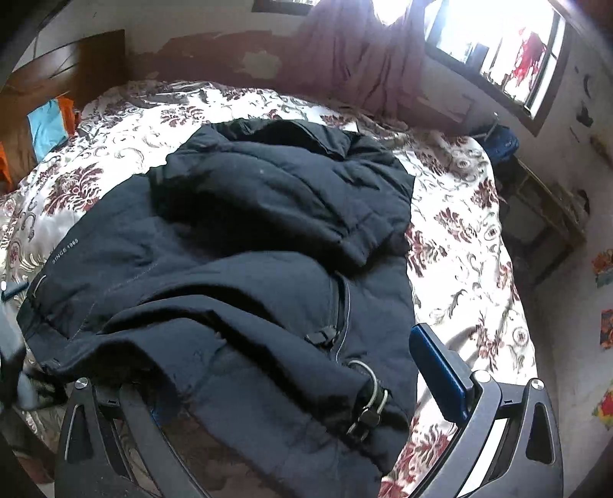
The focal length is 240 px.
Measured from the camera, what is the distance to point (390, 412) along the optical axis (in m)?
0.15

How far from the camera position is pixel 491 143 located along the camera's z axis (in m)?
0.79

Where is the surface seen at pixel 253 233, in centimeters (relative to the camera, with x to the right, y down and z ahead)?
(-6.5, -3.0, 27.3)

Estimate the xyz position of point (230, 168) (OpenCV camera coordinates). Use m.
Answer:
(-0.104, -0.120, 0.288)

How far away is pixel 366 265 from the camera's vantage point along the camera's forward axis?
30.0 centimetres

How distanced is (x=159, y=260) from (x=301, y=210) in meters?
0.18

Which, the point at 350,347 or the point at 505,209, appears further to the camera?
the point at 505,209

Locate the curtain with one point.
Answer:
(345, 53)

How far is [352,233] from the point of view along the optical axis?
28.6 cm

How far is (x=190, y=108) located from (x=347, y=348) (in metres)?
0.76

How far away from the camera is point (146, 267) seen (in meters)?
0.23

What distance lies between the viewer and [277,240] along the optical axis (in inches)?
10.60

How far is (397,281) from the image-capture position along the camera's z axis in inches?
12.10

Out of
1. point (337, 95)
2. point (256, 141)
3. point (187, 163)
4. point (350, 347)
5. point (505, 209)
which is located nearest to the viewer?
point (350, 347)

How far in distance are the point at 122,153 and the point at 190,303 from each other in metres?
0.48

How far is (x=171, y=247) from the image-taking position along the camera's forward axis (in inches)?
10.18

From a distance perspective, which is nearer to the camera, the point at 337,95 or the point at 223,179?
the point at 223,179

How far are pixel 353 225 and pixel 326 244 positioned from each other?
0.05m
